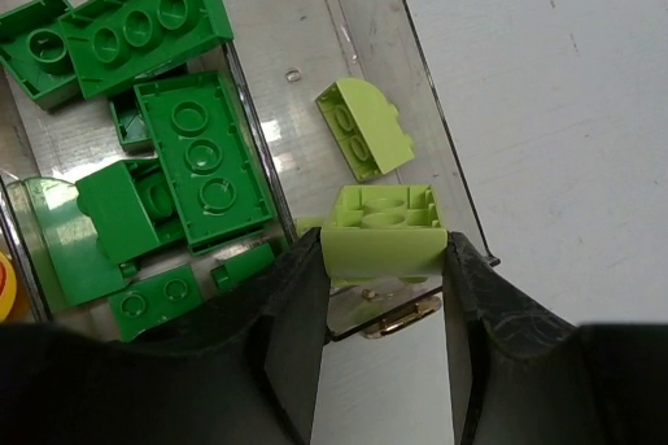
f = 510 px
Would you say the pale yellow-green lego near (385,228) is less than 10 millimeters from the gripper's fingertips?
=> No
